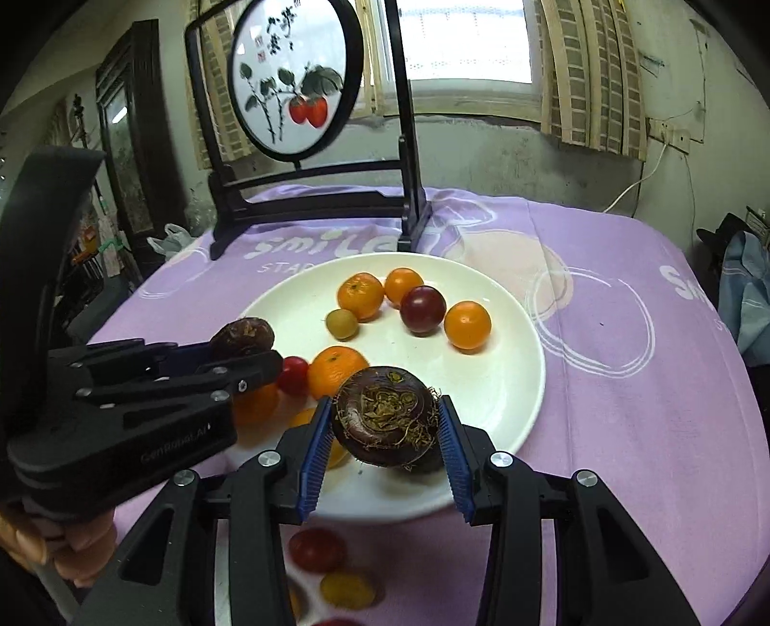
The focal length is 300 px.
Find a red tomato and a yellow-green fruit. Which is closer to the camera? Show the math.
Red tomato: at (292, 381), depth ≈ 20.2 cm
Yellow-green fruit: at (340, 322), depth ≈ 24.5 cm
Comparison: 20.2 < 24.5
Answer: red tomato
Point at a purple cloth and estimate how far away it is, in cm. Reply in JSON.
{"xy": [600, 266], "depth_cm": 28.4}
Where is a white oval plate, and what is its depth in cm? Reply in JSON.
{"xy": [495, 387], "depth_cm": 20.2}
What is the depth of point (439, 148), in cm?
83.8
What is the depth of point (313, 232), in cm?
43.2
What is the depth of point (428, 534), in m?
0.141
